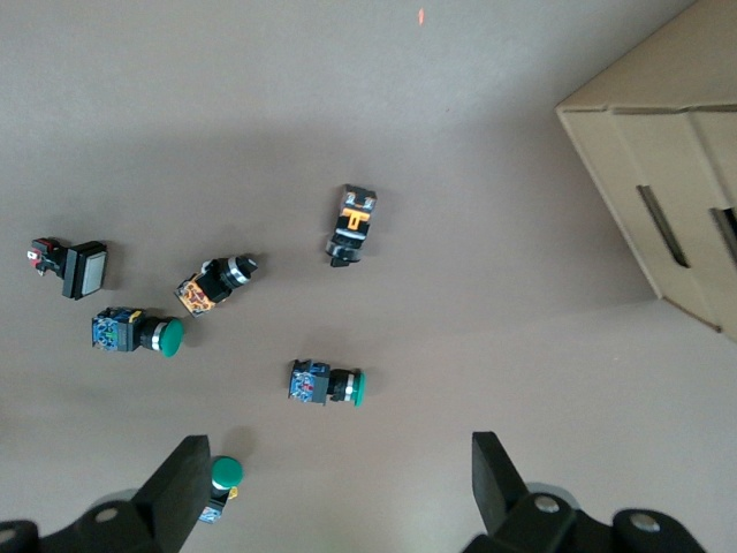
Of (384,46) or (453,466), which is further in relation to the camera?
(453,466)

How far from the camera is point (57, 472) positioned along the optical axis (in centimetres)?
52.2

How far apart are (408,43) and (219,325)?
0.328 metres

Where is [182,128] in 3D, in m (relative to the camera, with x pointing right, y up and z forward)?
(-0.170, 0.135, 0.398)

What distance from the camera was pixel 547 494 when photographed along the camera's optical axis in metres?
0.107

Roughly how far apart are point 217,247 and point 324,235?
0.106 metres

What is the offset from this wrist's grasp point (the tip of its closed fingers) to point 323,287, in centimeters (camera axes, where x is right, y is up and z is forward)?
(-3.9, 5.0, 29.4)

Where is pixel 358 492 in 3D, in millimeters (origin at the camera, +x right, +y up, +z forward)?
(-16, -268, 556)

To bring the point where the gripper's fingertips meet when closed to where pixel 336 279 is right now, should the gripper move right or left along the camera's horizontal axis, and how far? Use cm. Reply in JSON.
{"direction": "left", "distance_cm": 2.4}

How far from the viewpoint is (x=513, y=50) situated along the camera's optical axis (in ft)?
1.278

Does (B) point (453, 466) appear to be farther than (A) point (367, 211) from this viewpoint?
Yes

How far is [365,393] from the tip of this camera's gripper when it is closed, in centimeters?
34.9

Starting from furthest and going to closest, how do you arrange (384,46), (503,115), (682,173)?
(503,115)
(384,46)
(682,173)

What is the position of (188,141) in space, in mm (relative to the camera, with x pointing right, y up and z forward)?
(-166, 124, 402)

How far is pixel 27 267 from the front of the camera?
0.435 meters

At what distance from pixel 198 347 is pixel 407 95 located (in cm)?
33.1

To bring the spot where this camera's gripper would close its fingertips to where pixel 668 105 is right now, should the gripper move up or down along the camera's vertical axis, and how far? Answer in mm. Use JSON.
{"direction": "up", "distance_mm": 162}

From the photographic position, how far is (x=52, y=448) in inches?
20.07

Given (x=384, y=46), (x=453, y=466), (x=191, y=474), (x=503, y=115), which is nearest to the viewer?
(x=191, y=474)

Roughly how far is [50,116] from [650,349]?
652 mm

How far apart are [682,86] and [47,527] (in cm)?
78.0

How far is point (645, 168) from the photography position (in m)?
0.333

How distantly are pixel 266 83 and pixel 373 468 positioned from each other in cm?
44.3

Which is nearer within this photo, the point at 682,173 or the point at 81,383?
the point at 682,173

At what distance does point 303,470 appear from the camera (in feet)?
1.771

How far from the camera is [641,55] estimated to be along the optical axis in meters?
0.363

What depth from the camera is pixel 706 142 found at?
25.2 cm
